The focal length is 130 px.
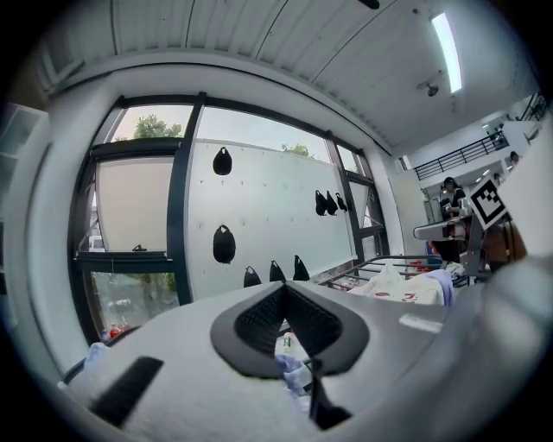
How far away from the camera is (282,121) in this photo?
52.99 inches

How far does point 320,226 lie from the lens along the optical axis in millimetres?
1265

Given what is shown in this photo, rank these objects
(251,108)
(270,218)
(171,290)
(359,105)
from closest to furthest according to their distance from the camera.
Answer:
(171,290) → (270,218) → (251,108) → (359,105)

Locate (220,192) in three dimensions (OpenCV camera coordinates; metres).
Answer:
(-0.438, -0.180, 0.902)

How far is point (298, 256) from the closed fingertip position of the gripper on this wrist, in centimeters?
102.2

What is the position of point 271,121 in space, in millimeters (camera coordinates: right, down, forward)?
(-100, -1119, 1315)

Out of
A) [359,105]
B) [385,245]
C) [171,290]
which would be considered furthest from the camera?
[385,245]

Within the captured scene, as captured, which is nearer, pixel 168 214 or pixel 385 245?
pixel 168 214

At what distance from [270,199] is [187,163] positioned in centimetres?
68.4

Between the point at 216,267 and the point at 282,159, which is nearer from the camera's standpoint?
the point at 216,267

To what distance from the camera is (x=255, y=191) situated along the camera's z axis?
40.61 inches

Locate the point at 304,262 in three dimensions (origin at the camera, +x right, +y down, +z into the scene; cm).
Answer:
(21.2, 39.3, 109.6)

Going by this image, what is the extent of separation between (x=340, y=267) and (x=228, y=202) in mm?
1292

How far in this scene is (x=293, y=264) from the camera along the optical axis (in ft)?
3.422

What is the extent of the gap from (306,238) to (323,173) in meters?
0.820

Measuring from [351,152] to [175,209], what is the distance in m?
2.668

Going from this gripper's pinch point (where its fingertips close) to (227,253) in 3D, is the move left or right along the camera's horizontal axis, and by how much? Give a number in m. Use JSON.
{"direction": "left", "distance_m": 0.368}

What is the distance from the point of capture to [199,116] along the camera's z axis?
83.7cm

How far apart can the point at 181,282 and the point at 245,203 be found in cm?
68.2

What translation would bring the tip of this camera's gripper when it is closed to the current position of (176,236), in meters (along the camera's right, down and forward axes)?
(-0.607, 0.061, 0.525)

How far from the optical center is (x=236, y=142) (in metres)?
1.041

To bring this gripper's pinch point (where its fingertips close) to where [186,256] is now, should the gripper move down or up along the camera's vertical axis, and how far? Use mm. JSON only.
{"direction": "down", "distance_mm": 178}

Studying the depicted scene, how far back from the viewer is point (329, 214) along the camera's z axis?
1354mm

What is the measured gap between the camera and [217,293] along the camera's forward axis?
74.2 centimetres

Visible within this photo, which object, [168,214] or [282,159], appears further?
[282,159]

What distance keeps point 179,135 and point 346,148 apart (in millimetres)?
2357

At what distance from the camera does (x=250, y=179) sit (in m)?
1.029
